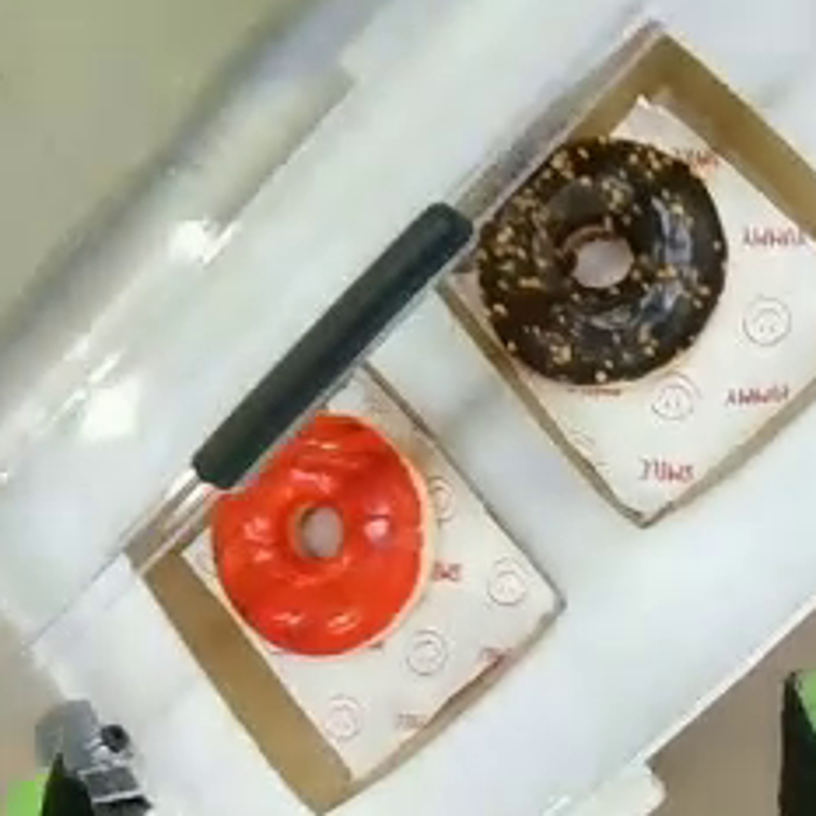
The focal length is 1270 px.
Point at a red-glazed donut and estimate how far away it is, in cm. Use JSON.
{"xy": [309, 604], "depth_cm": 47.9}
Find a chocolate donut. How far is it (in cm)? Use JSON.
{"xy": [632, 194], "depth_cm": 45.6}
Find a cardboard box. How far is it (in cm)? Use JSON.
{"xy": [702, 103], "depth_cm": 46.1}
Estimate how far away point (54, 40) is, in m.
1.739
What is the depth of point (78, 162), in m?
1.685
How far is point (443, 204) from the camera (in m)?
0.300
